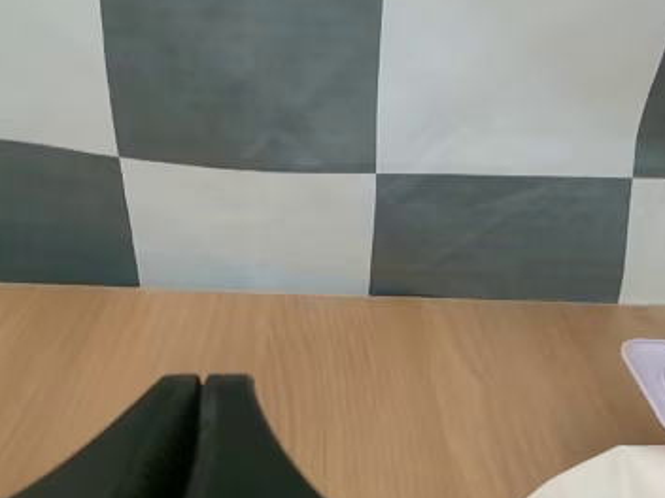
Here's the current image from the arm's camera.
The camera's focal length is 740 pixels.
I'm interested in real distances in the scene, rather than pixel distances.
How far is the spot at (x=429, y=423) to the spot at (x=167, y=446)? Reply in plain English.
It's about 269 mm.

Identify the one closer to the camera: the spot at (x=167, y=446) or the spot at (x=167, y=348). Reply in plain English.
The spot at (x=167, y=446) is closer to the camera.

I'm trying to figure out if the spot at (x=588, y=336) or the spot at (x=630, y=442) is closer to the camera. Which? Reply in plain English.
That would be the spot at (x=630, y=442).

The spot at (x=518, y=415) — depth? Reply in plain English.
Maybe 360 mm.

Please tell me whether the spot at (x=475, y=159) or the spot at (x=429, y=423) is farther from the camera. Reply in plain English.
The more distant is the spot at (x=475, y=159).

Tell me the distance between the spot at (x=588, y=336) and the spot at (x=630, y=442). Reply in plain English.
91 mm or so.

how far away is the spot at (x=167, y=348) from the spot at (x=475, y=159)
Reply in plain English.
206 mm

